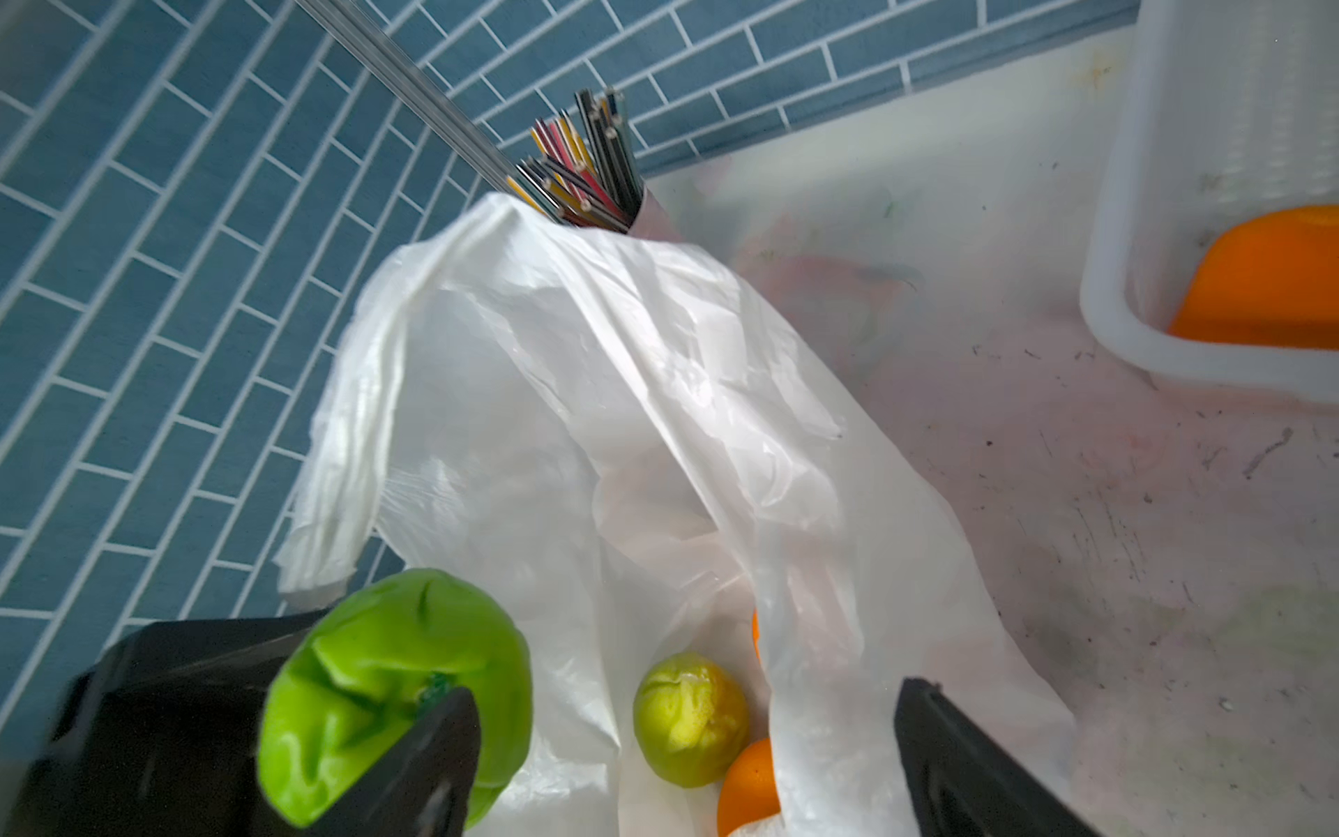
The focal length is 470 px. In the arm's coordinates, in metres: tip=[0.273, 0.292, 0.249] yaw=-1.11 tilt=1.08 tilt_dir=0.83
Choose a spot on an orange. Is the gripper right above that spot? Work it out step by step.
Orange: pixel (750, 800)
Spot straight below the gripper: (777, 709)
Gap right in the image ≈ -0.077 m
Gap up in the image ≈ -0.039 m
Image right, in the arm's axes = (cos(yaw), sin(yaw)) = (cos(-1.11), sin(-1.11)) = (0.445, -0.896)
Image up, in the arm's axes = (-sin(yaw), cos(yaw)) = (0.896, 0.445)
Move = gap right · image right + gap up · image up = -0.077 · (0.445, -0.896) + (-0.039) · (0.896, 0.445) = (-0.069, 0.052) m
Target = tip + move = (0.273, 0.292) + (-0.069, 0.052) = (0.204, 0.344) m
Length of the move = √((-0.069)² + 0.052²) = 0.086 m
Lined up (within 0.02 m)? 0.086 ≥ 0.02, so no
